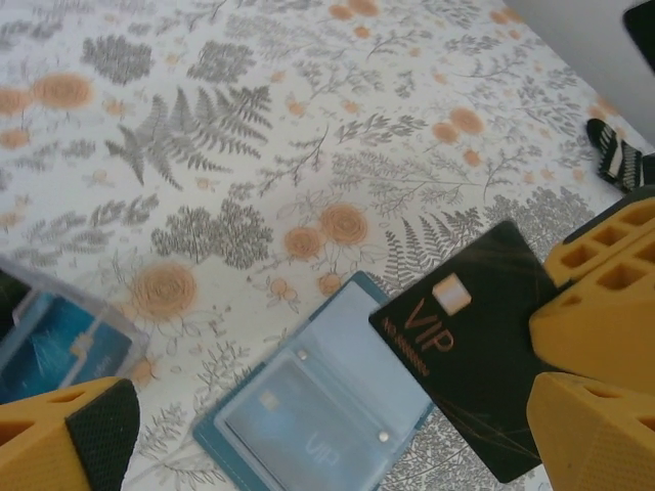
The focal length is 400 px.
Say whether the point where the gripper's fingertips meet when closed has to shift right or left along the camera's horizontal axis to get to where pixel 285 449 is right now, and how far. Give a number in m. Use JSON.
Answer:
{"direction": "left", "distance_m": 0.024}

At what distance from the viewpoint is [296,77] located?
40.5 centimetres

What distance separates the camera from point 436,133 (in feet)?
1.380

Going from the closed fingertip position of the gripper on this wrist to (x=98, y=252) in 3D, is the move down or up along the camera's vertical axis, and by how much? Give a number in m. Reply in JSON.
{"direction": "up", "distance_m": 0.031}

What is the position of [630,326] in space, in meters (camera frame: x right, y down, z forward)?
(0.083, 0.022, 0.107)

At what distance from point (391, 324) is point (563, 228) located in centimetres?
35.4

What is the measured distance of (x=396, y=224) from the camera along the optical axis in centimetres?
34.8

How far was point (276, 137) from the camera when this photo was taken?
359 mm

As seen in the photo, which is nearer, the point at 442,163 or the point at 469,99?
the point at 442,163

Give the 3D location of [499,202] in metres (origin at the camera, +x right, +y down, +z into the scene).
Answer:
(0.175, -0.043, 0.396)

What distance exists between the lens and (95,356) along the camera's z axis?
21.8 cm

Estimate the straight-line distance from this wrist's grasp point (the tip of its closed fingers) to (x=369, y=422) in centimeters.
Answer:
18.2

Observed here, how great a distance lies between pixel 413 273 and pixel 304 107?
0.190 metres

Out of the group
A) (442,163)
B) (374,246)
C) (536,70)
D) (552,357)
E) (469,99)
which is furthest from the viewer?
(536,70)

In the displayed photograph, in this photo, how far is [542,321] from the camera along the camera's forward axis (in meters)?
0.123

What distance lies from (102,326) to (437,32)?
515 millimetres

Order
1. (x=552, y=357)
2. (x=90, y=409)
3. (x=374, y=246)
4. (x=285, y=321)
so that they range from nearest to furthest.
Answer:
(x=90, y=409) → (x=552, y=357) → (x=285, y=321) → (x=374, y=246)

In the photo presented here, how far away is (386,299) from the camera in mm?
302

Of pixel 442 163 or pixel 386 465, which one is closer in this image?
pixel 386 465

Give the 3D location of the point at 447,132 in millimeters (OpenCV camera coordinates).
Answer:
(132, -120, 427)

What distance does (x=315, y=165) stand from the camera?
14.01 inches

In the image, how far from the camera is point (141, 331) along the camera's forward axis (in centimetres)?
25.2

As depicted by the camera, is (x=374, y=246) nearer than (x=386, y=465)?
No

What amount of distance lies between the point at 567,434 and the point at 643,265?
64 millimetres

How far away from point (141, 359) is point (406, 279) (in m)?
0.199

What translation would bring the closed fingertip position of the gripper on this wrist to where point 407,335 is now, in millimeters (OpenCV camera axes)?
(25, -6, 37)

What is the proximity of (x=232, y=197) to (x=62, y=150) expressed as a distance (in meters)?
0.129
